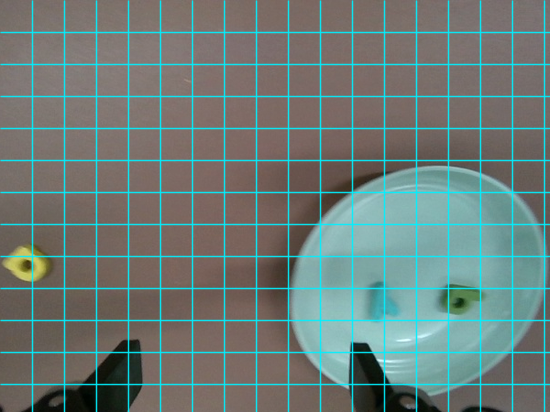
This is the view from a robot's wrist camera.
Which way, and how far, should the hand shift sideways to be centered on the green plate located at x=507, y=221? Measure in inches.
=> right by 7.6
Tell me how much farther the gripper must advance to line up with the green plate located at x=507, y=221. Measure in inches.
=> 4.3
